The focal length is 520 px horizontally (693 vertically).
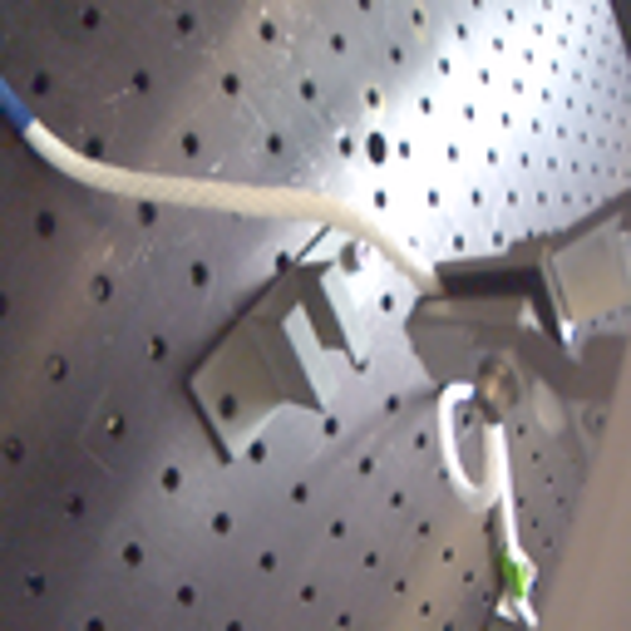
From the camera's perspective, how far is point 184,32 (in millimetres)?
174

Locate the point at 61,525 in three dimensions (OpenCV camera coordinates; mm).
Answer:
(-84, 50, 149)

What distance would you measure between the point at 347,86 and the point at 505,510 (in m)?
0.198

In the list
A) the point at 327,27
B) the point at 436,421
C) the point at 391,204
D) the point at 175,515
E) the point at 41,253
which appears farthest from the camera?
the point at 436,421

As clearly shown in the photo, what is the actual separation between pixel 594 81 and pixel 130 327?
37.0 centimetres

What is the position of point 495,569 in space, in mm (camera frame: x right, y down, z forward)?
(106, 113, 287)

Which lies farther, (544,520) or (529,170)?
(544,520)

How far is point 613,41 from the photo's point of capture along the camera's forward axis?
15.12 inches

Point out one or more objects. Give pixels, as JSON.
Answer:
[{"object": "cable", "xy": [204, 184]}]

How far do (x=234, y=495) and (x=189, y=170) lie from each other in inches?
3.54

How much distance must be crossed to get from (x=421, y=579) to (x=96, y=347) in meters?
0.179

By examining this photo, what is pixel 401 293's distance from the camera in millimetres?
233

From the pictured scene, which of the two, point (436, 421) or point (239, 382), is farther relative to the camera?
point (436, 421)

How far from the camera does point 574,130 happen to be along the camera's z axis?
0.332m

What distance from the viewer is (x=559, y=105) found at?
31.9cm

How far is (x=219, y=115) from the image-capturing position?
0.179 metres

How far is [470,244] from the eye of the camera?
0.857 ft

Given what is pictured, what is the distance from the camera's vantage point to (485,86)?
0.269 m
